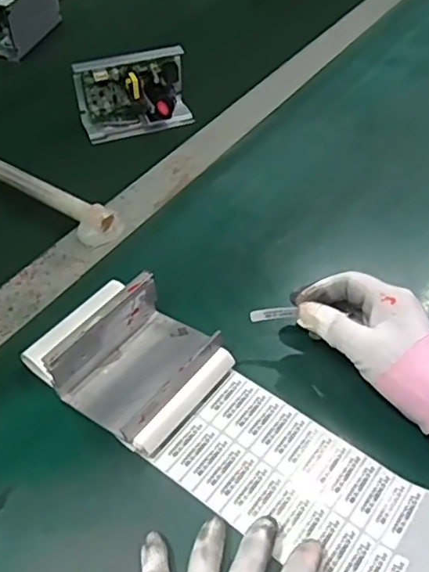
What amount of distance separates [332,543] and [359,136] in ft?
1.507

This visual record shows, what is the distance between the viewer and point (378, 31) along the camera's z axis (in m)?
0.930

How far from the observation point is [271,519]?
0.378 metres

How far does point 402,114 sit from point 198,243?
316 millimetres

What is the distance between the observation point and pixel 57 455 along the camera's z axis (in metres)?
0.420

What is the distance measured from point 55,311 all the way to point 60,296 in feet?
0.061

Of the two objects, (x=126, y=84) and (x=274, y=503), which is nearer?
(x=274, y=503)

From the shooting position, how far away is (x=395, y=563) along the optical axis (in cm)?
36.7

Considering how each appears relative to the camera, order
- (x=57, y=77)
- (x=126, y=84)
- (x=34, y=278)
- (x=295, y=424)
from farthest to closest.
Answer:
(x=57, y=77) > (x=126, y=84) > (x=34, y=278) > (x=295, y=424)

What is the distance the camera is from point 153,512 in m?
0.396

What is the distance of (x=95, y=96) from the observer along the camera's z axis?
698 mm

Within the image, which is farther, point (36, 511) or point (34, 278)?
point (34, 278)

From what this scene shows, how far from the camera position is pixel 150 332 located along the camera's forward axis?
490mm

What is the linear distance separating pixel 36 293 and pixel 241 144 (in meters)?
0.297

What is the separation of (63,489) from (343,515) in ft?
0.646

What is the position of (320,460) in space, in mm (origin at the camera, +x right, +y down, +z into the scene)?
(78, 129, 420)

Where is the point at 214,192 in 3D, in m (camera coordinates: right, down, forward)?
(0.000, -0.100, 0.626)

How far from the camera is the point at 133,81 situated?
2.272 feet

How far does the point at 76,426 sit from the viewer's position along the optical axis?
43.2 cm

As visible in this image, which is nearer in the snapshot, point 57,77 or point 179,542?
point 179,542

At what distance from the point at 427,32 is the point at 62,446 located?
32.88 inches

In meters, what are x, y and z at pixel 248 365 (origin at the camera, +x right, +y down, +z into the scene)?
(0.028, 0.067, 0.482)

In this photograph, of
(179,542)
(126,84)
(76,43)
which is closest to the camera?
(179,542)
